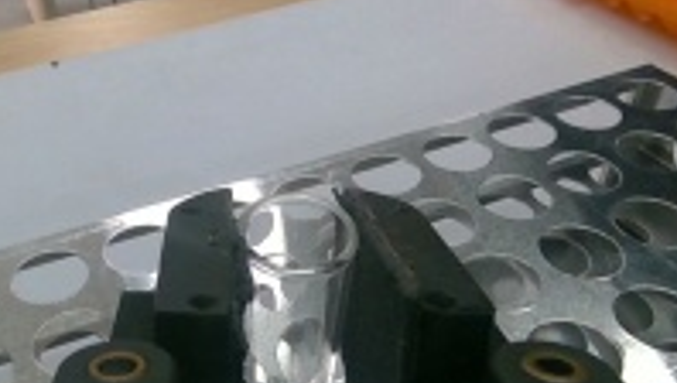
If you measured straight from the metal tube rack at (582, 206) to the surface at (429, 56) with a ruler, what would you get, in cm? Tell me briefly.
roughly 22.9 centimetres

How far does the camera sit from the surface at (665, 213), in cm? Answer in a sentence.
The surface at (665, 213) sits about 19.9 centimetres away.

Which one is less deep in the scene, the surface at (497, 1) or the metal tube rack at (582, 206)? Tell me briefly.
The metal tube rack at (582, 206), I think.

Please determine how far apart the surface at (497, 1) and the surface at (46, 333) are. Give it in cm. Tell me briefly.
roughly 38.0 centimetres

